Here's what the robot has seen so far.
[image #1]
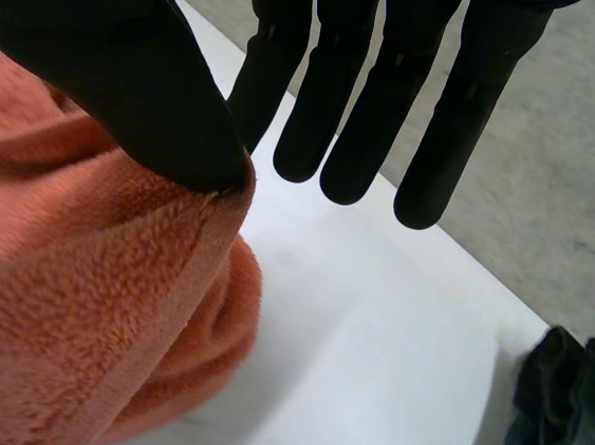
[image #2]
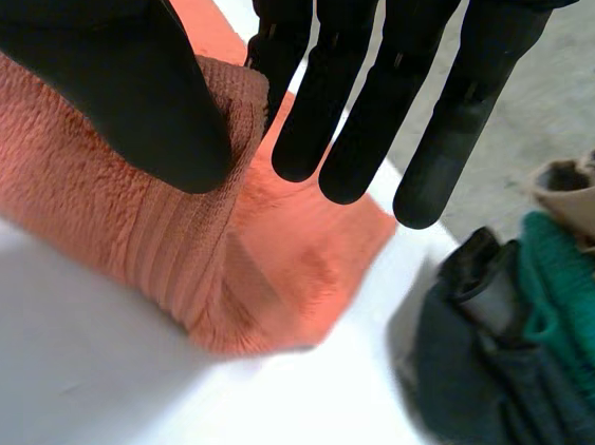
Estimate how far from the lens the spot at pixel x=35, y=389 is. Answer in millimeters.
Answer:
Approx. 119 mm.
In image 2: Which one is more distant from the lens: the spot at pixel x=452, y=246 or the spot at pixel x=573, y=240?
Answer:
The spot at pixel x=452, y=246.
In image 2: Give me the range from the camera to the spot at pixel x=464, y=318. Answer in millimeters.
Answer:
Approx. 237 mm.
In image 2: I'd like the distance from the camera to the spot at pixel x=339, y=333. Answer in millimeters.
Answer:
Approx. 242 mm.
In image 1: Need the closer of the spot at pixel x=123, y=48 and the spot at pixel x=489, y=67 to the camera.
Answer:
The spot at pixel x=123, y=48.
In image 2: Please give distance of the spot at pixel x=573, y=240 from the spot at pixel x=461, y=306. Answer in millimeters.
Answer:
Approx. 70 mm.
